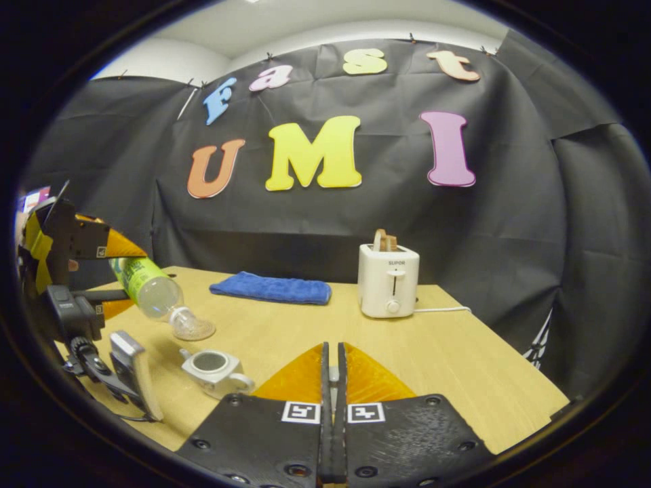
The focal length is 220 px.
The spot at (470,268) or the spot at (215,197), which one's closer?
A. the spot at (215,197)
B. the spot at (470,268)
Answer: B. the spot at (470,268)
The spot at (397,97) or the spot at (194,305), which one's closer?
A. the spot at (194,305)
B. the spot at (397,97)
Answer: A. the spot at (194,305)
Distance from the spot at (470,268) to the spot at (513,299)?
A. 20.2 inches
B. 9.3 inches
Answer: B. 9.3 inches
In this picture, how far from the camera is the spot at (513,299)?
A. 19.9 inches
B. 28.3 inches
C. 14.0 inches
D. 40.3 inches
Answer: A. 19.9 inches
How far is it from the spot at (441,213) over to the spot at (215,197)?
A. 33.5 inches
B. 151.3 inches
C. 321.6 inches
D. 71.1 inches
Answer: A. 33.5 inches
What's the range from the camera to the spot at (424,203)?
A. 23.1 inches
B. 36.4 inches
C. 57.2 inches
Answer: A. 23.1 inches
the depth at the spot at (441,213)?
A. 22.8 inches
B. 49.1 inches
Answer: A. 22.8 inches
